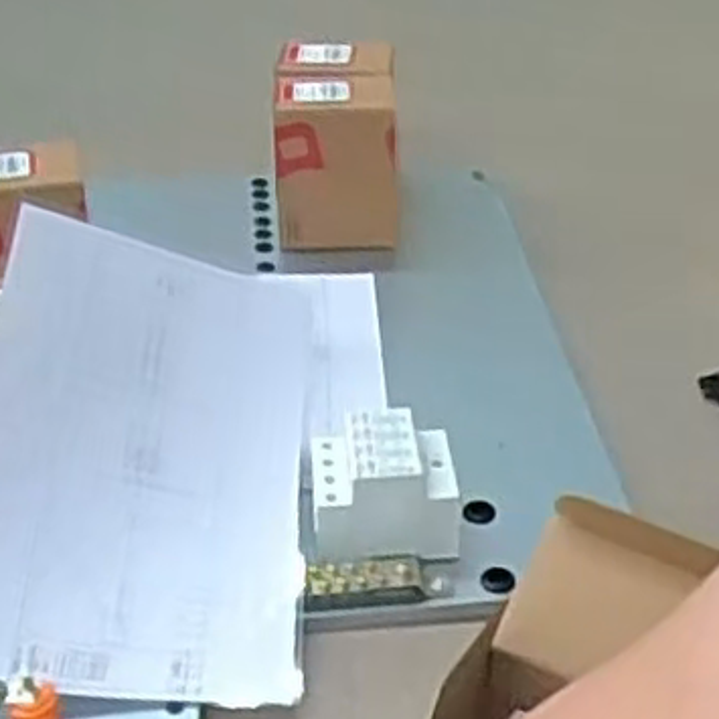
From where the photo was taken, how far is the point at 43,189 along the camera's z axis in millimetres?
984

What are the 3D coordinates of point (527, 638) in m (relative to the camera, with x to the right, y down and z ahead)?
(0.087, 0.145, 0.676)

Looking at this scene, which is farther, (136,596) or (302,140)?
(302,140)

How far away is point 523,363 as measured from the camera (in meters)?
1.13

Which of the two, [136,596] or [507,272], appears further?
[507,272]

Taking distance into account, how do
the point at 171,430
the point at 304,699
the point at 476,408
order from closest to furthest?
the point at 304,699 < the point at 171,430 < the point at 476,408

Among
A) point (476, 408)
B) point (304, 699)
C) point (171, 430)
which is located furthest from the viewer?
point (476, 408)

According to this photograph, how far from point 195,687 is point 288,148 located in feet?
1.77

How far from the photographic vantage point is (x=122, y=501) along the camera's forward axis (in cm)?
80.4

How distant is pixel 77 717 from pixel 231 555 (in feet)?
0.43

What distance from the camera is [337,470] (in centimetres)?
82.2

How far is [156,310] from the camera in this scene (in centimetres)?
86.7

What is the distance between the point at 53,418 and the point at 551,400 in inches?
18.75

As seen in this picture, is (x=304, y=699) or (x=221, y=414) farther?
(x=221, y=414)

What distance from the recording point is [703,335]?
1.16m

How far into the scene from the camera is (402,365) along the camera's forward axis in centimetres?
112.8

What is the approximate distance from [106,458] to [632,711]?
1.892 feet

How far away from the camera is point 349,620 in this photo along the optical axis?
0.79 metres

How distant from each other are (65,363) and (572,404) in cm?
48.0

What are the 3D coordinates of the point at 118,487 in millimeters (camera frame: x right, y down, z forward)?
(-148, 78, 807)

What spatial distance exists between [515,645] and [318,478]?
0.21 meters

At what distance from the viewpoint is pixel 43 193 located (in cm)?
98.7

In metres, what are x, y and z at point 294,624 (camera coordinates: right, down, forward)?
(-0.039, 0.159, 0.787)
